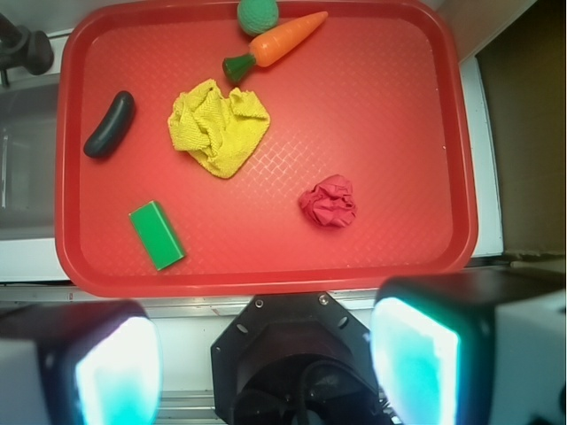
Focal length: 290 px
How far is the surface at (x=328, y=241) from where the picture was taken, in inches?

Around 11.2 in.

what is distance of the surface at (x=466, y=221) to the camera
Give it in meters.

Around 0.277 m.

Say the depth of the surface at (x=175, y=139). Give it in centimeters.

Around 25.9 cm.

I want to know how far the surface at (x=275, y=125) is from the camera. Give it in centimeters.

Around 29.2 cm.

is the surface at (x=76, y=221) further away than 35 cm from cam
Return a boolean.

False

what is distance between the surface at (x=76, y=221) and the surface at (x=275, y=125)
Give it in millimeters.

Around 219 mm.

